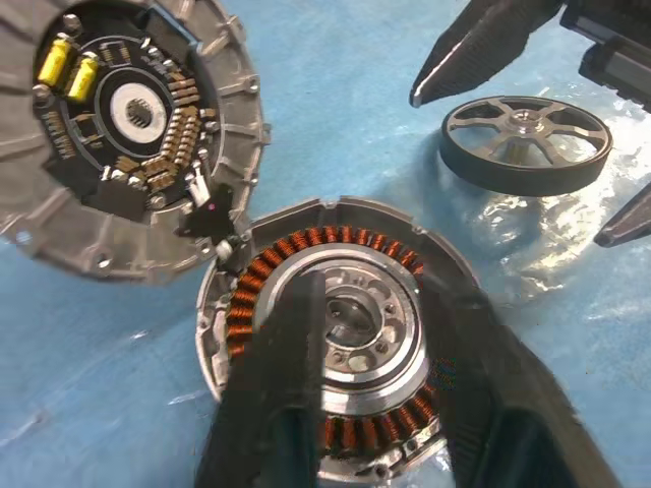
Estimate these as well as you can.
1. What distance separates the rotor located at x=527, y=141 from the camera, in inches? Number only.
8.0
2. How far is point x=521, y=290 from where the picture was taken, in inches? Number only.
7.3
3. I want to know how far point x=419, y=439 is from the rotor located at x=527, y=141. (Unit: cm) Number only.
16.0
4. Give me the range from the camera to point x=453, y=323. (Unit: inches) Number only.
2.7
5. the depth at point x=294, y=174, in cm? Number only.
20.3
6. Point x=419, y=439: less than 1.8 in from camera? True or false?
False
